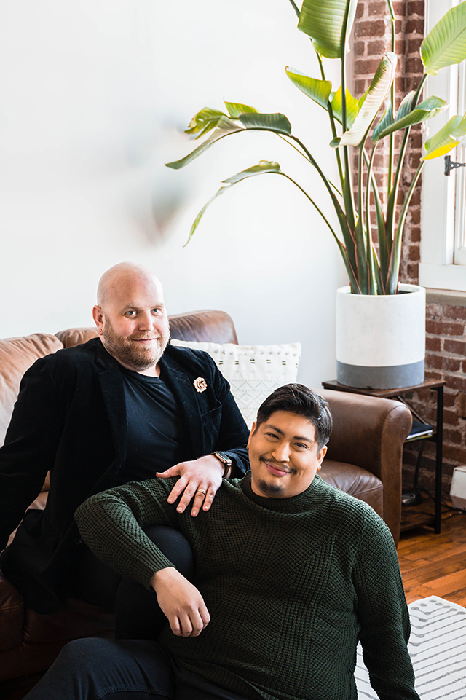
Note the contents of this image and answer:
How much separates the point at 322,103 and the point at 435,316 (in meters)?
1.11

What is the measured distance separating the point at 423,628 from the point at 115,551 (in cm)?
125

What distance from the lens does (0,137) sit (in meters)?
3.21

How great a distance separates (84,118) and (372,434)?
4.87 feet

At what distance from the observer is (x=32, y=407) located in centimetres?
223

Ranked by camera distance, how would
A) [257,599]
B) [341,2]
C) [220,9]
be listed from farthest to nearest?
[220,9] → [341,2] → [257,599]

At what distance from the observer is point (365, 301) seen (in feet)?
11.8

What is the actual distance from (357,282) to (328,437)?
67.6 inches

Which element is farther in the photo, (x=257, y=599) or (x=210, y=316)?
(x=210, y=316)

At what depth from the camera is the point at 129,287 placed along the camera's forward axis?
7.43 feet

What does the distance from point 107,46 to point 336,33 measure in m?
0.81

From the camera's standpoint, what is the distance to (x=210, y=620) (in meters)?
1.97

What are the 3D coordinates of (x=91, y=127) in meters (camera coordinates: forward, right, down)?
(3.42, -0.50, -0.78)

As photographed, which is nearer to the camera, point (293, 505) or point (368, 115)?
point (293, 505)

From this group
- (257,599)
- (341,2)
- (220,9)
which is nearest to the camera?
(257,599)

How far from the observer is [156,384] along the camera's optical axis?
236 cm

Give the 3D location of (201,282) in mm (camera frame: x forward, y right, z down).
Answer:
(3793, -126, -262)

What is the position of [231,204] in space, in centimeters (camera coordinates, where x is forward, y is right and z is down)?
(384, -1, -57)

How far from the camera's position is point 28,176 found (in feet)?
10.8

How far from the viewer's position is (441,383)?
12.3 feet

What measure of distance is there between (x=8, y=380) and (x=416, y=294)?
1.56m

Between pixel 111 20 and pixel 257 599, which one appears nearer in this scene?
pixel 257 599

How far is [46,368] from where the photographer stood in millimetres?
2266
